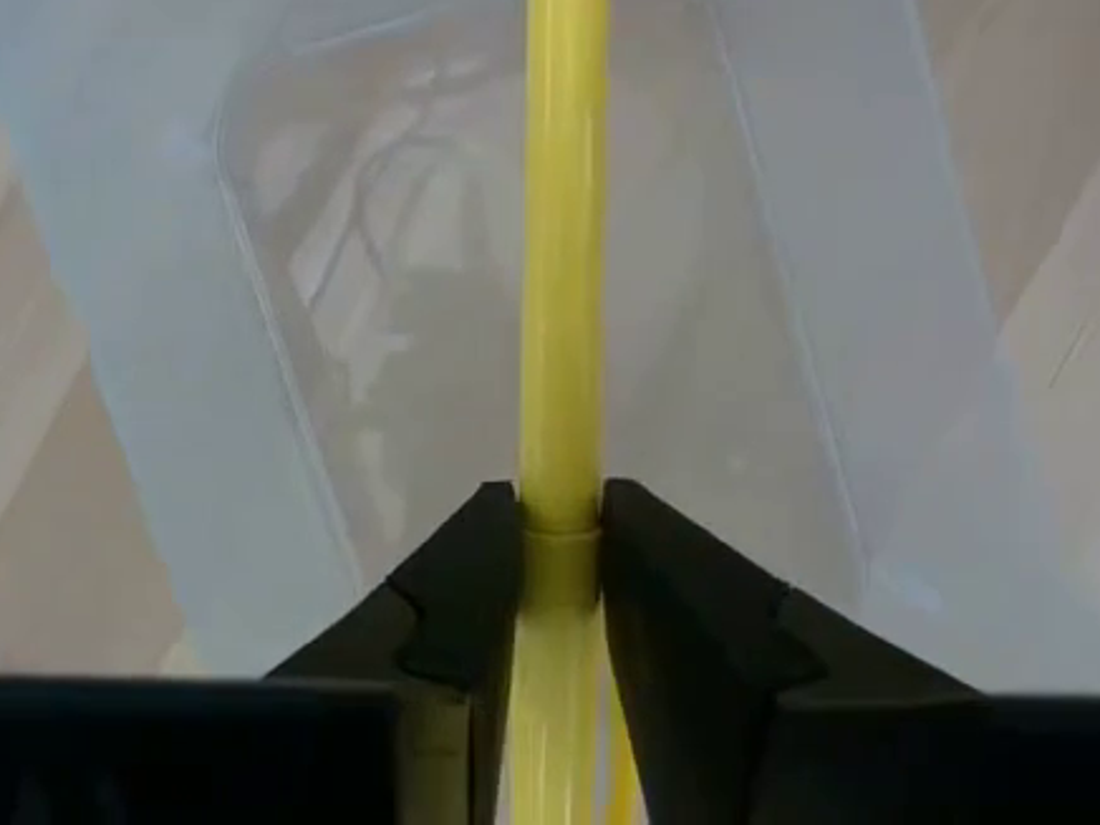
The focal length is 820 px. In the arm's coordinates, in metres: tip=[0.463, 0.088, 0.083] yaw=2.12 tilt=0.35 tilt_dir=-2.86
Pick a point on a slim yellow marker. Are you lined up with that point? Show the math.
Slim yellow marker: pixel (561, 220)
Where the gripper would land: (536, 522)
Gap right in the picture: about 0.003 m
Gap up in the picture: about 0.039 m
Picture right, in the arm's axes = (cos(yaw), sin(yaw)) = (cos(2.12), sin(2.12)) = (-0.522, 0.853)
Picture up, in the arm's axes = (-sin(yaw), cos(yaw)) = (-0.853, -0.522)
Move = gap right * picture right + gap up * picture up = 0.003 * (-0.522, 0.853) + 0.039 * (-0.853, -0.522) = (-0.035, -0.018) m
New position = tip + move = (0.463, 0.088) + (-0.035, -0.018) = (0.428, 0.070) m
Length of the move = sqrt((-0.035)^2 + (-0.018)^2) = 0.039 m
Lined up (within 0.02 m)? 0.039 >= 0.02, so no
